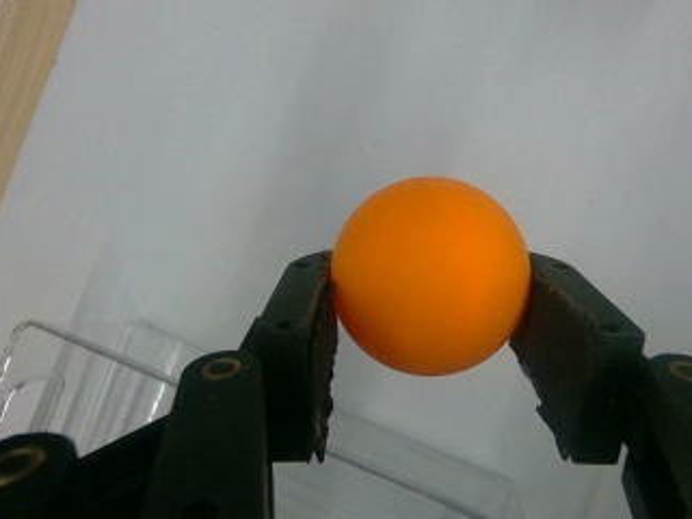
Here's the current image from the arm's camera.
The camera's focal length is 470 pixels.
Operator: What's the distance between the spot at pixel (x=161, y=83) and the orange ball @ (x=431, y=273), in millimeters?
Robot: 311
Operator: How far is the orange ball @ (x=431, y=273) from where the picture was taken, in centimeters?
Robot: 7.4
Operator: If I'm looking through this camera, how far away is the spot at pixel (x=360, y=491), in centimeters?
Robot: 26.7
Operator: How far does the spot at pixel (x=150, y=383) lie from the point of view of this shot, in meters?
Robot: 0.307
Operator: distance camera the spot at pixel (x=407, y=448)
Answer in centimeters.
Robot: 26.2
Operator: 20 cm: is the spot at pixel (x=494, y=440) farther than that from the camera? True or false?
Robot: true
